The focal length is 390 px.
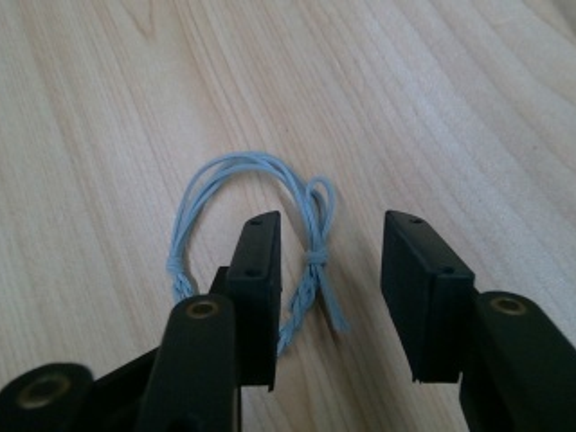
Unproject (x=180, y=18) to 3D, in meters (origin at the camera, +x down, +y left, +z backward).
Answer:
(-0.070, 0.038, -0.140)

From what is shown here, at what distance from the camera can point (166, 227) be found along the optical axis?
0.128 metres

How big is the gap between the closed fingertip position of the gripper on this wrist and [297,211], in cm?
1.7

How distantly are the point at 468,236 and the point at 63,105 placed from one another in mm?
143

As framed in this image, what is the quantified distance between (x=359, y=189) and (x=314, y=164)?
1.6 cm

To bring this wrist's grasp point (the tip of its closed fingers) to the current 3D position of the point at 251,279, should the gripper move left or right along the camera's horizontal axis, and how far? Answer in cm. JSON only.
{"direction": "left", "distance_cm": 1.9}

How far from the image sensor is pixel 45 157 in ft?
0.448

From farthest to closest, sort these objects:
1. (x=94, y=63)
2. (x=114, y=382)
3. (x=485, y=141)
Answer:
(x=94, y=63) → (x=485, y=141) → (x=114, y=382)

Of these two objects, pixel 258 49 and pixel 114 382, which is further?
pixel 258 49

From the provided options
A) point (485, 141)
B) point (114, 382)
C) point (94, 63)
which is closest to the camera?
point (114, 382)

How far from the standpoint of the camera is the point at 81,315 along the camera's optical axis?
12.6 centimetres

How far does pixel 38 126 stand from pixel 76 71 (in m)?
0.024

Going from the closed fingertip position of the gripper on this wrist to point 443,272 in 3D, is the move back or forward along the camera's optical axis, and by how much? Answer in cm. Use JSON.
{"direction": "back", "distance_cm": 4.2}

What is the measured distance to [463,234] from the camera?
0.116 meters

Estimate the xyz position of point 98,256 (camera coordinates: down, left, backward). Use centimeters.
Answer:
(1.3, 6.1, -12.9)

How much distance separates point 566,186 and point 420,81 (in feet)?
0.180

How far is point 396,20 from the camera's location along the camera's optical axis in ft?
0.427

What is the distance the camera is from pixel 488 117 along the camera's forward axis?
121 millimetres

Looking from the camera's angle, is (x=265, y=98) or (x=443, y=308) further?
(x=265, y=98)

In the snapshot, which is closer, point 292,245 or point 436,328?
point 436,328

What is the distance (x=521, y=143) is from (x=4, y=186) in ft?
0.561

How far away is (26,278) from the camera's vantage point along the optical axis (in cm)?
13.0

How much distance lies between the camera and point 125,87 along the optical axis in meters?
0.138

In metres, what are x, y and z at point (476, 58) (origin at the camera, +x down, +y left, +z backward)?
(-0.051, -0.061, -0.125)

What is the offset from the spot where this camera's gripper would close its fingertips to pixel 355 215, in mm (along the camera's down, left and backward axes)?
(-7, -9, -9)

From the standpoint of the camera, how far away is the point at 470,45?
126mm

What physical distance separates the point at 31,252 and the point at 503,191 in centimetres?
15.2
